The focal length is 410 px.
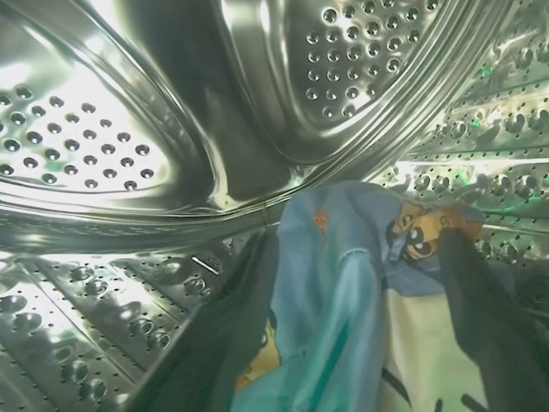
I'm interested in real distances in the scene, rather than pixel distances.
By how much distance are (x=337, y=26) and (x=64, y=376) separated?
279 mm

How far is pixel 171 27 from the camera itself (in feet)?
0.882

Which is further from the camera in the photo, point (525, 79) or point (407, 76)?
point (407, 76)

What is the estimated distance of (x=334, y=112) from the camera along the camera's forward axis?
317mm

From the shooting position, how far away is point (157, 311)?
304 millimetres

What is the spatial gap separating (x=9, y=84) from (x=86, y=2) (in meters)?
0.076

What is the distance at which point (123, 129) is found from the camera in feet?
1.025

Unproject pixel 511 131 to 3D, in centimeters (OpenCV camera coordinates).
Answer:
(14.7, -4.6, 22.8)

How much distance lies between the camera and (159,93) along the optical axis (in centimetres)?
29.6

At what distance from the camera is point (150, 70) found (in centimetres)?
28.5

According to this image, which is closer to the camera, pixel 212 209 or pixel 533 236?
pixel 533 236

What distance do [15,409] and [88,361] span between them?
0.040 metres

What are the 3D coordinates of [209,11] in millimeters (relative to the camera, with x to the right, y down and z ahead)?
(-42, -126, 265)

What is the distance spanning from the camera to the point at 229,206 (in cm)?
35.3

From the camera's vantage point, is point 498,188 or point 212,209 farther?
point 212,209

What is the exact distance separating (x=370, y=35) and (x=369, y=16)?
0.014 meters

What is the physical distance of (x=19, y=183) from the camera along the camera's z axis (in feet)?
1.063
